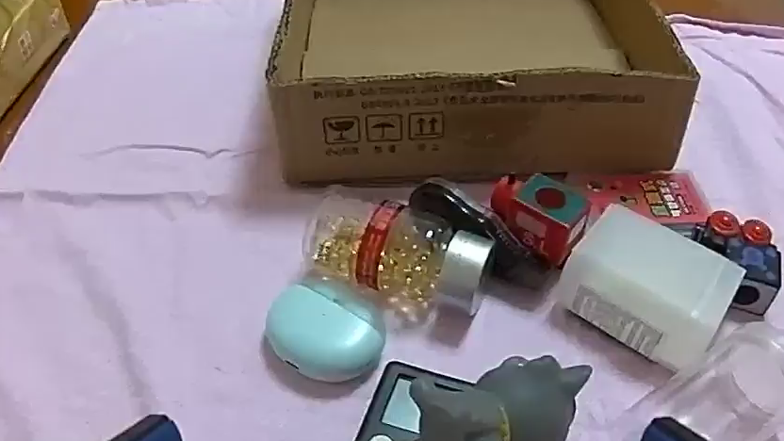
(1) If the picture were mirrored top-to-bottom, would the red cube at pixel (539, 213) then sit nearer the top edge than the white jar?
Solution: No.
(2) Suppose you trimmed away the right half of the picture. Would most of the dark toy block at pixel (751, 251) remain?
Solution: No.
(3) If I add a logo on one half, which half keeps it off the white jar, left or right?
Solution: Left.
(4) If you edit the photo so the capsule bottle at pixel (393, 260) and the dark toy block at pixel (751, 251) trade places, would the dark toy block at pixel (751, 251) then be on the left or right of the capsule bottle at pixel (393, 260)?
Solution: Left.
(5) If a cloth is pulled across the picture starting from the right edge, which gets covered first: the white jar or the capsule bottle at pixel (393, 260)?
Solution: The white jar.
